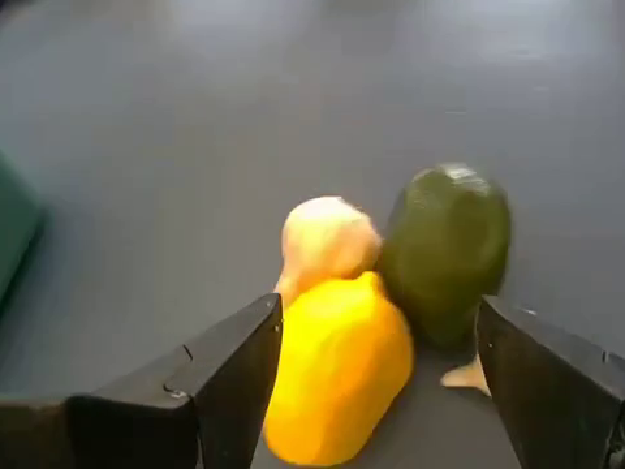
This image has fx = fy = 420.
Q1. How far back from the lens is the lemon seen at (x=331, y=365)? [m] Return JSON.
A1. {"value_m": 0.133}

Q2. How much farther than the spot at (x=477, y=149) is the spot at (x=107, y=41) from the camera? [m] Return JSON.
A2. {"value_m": 0.124}

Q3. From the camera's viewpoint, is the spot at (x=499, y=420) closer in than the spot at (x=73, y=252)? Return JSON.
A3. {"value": true}

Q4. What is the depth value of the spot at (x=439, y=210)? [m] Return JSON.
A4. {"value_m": 0.154}

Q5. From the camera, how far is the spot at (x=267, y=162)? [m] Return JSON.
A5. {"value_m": 0.247}

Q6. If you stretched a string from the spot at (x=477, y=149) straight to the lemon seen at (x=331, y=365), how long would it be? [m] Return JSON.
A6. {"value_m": 0.153}

